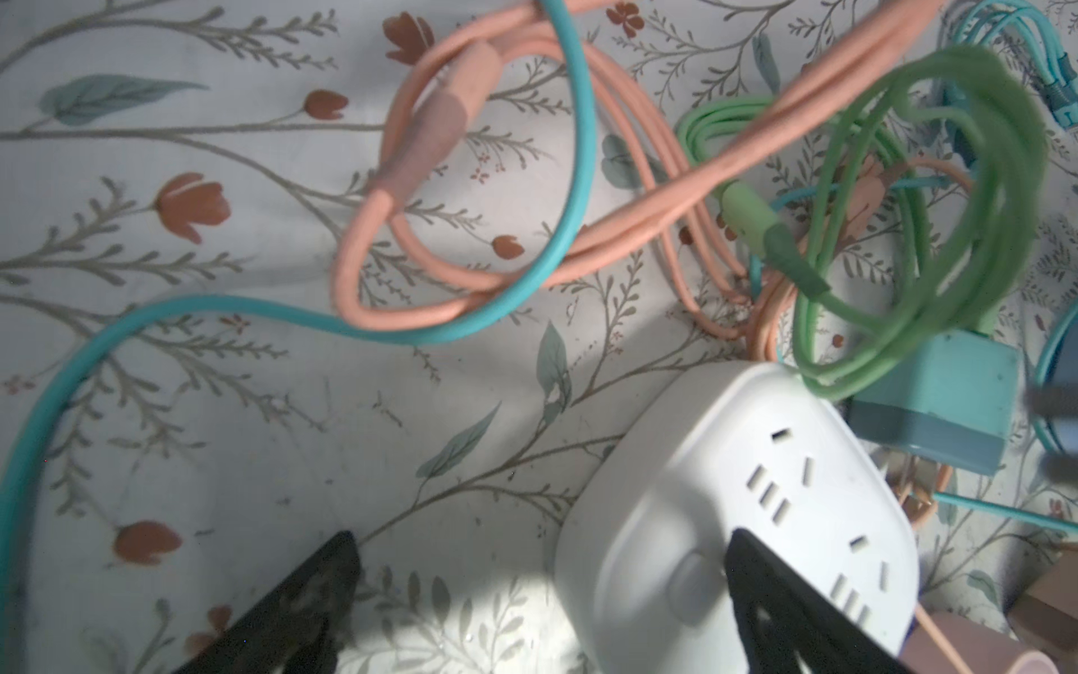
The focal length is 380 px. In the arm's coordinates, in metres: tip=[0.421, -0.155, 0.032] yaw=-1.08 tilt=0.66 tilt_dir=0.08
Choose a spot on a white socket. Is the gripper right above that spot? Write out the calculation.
White socket: pixel (758, 513)
Spot straight below the gripper: (516, 528)
Error right in the picture ≈ 0.056 m
Error up in the picture ≈ 0.007 m
Picture right, in the arm's axes = (cos(yaw), sin(yaw)) = (cos(-1.08), sin(-1.08)) = (0.471, -0.882)
Picture up, in the arm's axes = (-sin(yaw), cos(yaw)) = (0.882, 0.471)
Move = error right * picture right + error up * picture up = 0.056 * (0.471, -0.882) + 0.007 * (0.882, 0.471) = (0.033, -0.046) m
New position = tip + move = (0.421, -0.155) + (0.033, -0.046) = (0.454, -0.201) m
Length of the move = sqrt(0.033^2 + (-0.046)^2) = 0.057 m
Lined up (within 0.02 m)? 0.057 >= 0.02, so no
